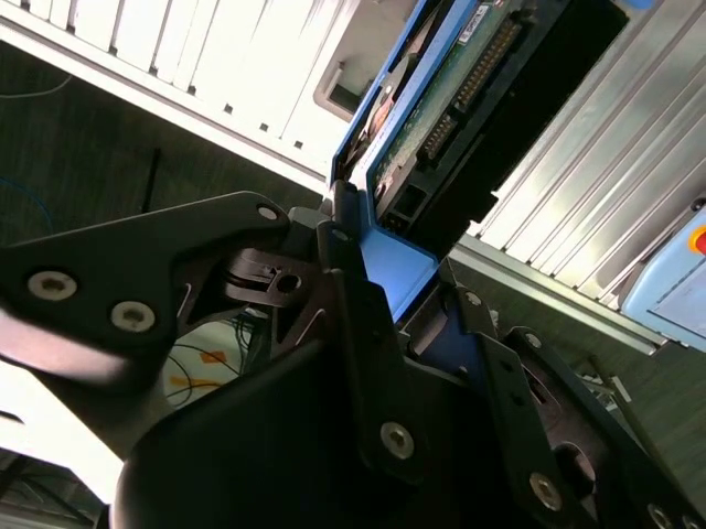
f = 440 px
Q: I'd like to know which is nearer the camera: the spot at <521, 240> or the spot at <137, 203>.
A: spot at <521, 240>
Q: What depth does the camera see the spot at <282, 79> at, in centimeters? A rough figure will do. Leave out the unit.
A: 44
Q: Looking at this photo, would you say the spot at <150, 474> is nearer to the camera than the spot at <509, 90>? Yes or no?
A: Yes.
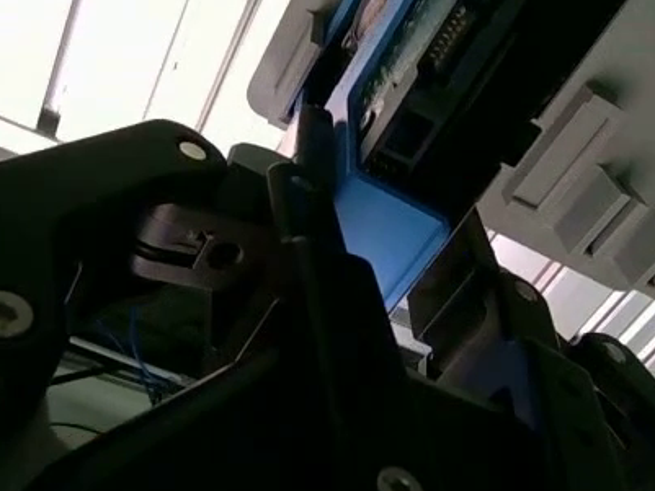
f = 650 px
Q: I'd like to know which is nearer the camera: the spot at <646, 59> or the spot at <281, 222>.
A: spot at <281, 222>
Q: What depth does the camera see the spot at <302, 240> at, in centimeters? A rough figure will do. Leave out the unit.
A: 10
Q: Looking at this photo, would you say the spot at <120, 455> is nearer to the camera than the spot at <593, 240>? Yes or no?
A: Yes.
